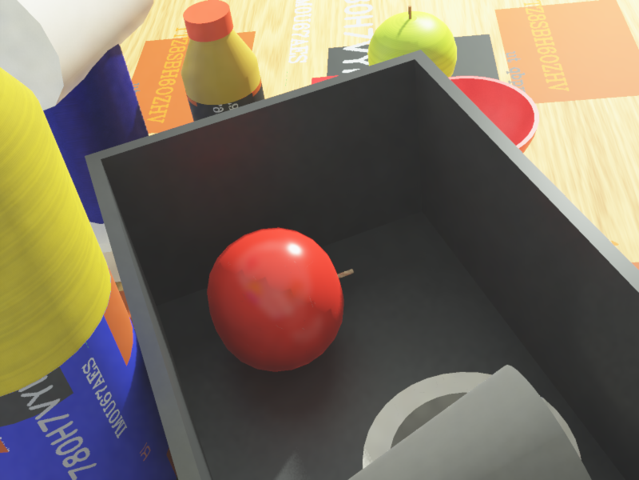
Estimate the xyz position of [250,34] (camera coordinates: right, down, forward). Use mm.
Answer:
(-64, -188, 763)

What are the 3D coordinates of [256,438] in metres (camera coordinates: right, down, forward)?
(-0.033, 0.106, 0.442)

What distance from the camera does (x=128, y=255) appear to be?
384 millimetres

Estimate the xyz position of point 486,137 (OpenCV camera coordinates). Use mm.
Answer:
(84, -52, 419)

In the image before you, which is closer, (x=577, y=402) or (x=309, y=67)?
(x=577, y=402)

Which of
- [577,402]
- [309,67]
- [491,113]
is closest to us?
[577,402]

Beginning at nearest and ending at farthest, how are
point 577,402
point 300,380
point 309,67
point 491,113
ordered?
point 577,402
point 300,380
point 491,113
point 309,67

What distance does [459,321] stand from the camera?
1.585 ft

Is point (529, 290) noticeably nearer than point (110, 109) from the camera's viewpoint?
Yes

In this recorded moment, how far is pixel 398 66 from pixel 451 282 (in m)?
0.133

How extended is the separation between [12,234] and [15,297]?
0.023 meters

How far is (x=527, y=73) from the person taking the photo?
66.4 centimetres

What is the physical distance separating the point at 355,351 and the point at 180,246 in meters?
0.122

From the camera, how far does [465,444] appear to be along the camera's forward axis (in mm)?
315

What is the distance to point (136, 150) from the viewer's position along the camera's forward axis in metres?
0.447

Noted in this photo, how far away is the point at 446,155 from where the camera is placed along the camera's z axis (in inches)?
18.85

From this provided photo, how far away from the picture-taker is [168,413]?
0.316 metres

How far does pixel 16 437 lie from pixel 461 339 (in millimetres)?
257

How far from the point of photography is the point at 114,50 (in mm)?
479

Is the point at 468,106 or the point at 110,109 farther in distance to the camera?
the point at 110,109

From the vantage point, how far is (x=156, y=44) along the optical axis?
0.771 m

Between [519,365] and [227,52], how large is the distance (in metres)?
0.263

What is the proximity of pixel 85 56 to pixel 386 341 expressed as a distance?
0.230 metres
